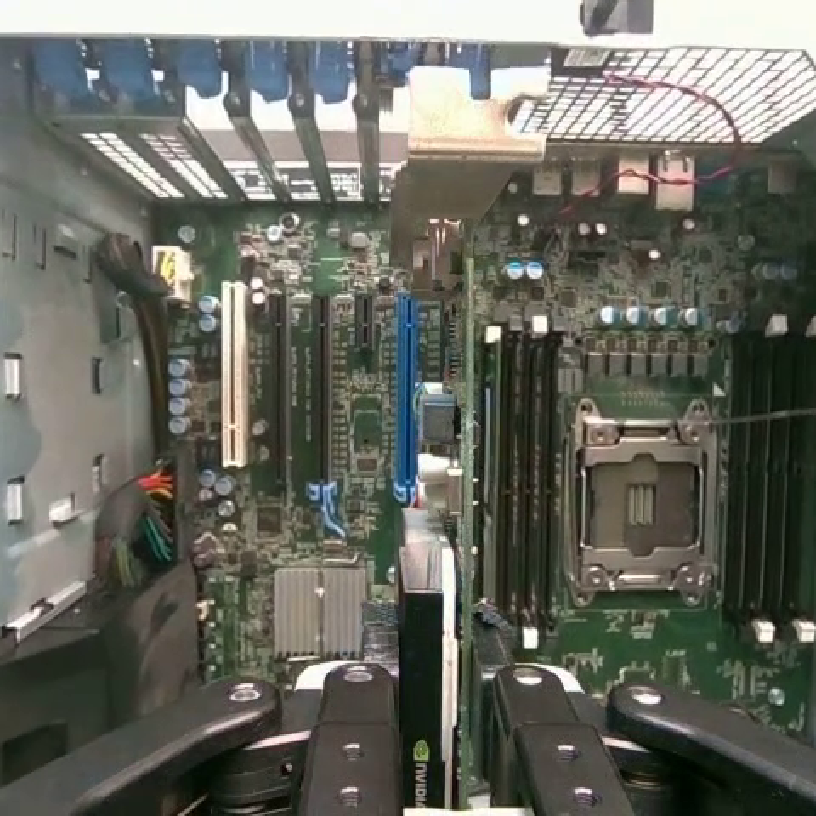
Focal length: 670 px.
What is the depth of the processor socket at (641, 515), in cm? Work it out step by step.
Actual span ≈ 8.4 cm
Edges: (641, 420), (641, 590)
Span in pixels = 590 - 420 = 170 px
Distance = focal length * actual span / span in pixels = 670 * 8.4 / 170 = 33.1 cm
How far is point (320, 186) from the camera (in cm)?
29.3
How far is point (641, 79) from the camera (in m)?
0.212
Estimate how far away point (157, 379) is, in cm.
31.8
